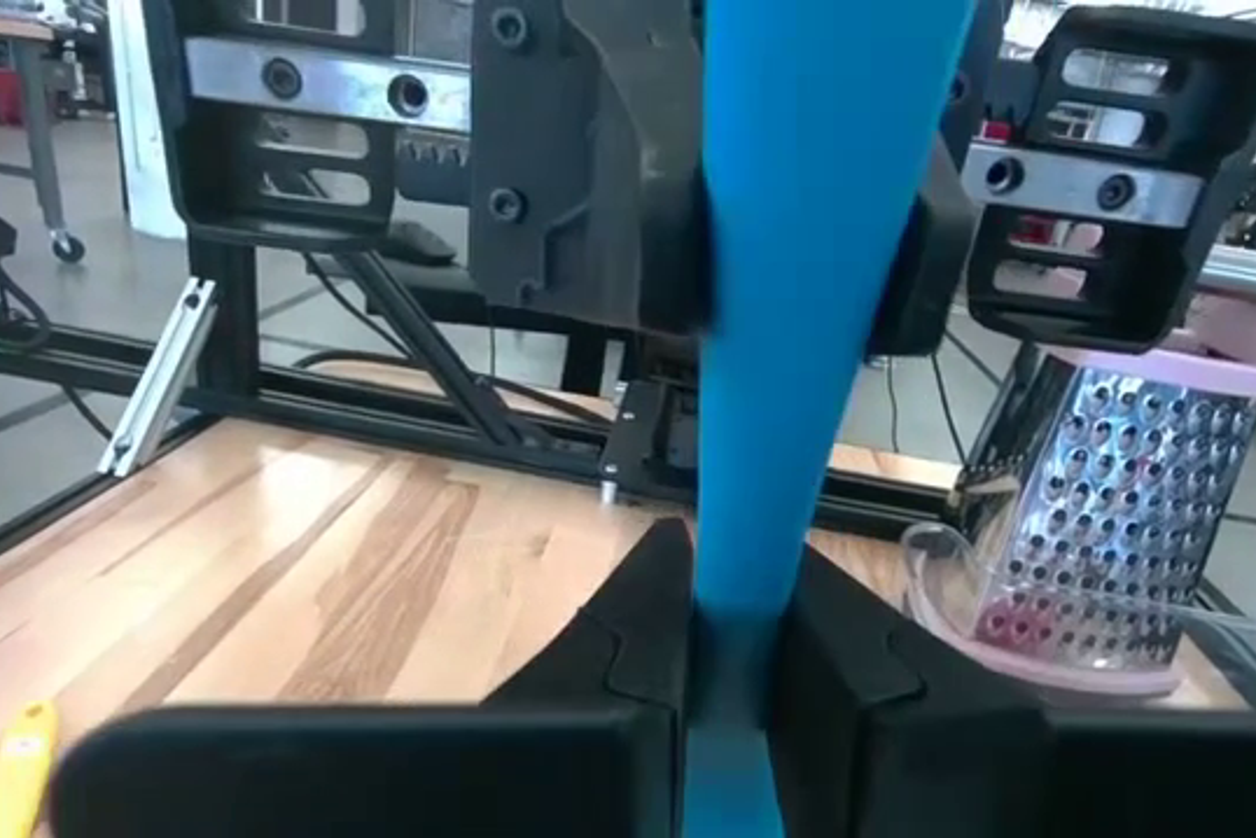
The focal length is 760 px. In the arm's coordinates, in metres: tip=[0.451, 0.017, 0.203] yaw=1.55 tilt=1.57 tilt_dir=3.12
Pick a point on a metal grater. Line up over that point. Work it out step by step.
Metal grater: pixel (1096, 489)
Going straight down, the gripper lands: below the picture
Error right in the picture ≈ 0.244 m
Error up in the picture ≈ 0.268 m
Picture right, in the arm's axes = (cos(yaw), sin(yaw)) = (cos(1.55), sin(1.55)) = (0.021, 1.000)
Picture up, in the arm's axes = (-sin(yaw), cos(yaw)) = (-1.000, 0.021)
Move = error right · picture right + error up · picture up = 0.244 · (0.021, 1.000) + 0.268 · (-1.000, 0.021) = (-0.263, 0.250) m
Target = tip + move = (0.451, 0.017) + (-0.263, 0.250) = (0.188, 0.267) m
Distance to move = √((-0.263)² + 0.250²) = 0.363 m
Lined up before moving (within 0.02 m)? 0.363 ≥ 0.02, so no
